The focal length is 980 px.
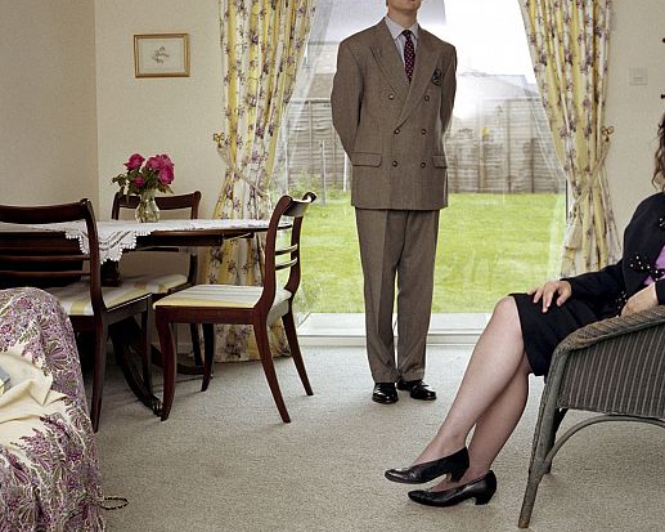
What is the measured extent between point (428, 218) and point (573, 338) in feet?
5.91

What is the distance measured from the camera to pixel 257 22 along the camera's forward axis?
17.4 feet

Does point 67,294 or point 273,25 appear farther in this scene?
point 273,25

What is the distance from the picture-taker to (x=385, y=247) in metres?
4.10

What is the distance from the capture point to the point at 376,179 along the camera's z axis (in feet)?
13.3

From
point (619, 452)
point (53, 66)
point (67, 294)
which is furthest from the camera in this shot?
point (53, 66)

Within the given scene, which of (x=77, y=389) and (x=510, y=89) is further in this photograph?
(x=510, y=89)

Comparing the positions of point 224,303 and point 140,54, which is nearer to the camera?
point 224,303

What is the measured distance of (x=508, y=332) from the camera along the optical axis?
2.67 meters

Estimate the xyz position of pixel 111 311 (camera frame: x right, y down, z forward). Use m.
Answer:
(-0.85, 0.17, 3.81)

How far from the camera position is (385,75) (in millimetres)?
4056

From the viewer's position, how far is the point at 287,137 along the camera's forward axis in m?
5.51

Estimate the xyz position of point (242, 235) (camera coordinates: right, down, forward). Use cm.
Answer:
(-38, -13, 420)

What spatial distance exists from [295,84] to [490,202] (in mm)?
1276

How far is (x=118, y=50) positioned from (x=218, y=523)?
11.4ft

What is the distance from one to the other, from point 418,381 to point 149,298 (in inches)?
47.5

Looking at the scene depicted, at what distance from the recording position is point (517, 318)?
267 centimetres

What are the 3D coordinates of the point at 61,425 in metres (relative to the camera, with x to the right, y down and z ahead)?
(-0.60, 0.35, 2.22)

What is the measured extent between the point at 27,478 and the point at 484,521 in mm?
1237

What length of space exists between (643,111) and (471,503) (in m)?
3.12

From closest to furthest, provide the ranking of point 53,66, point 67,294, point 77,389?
1. point 77,389
2. point 67,294
3. point 53,66

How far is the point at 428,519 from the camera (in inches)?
106

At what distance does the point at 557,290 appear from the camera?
2681mm
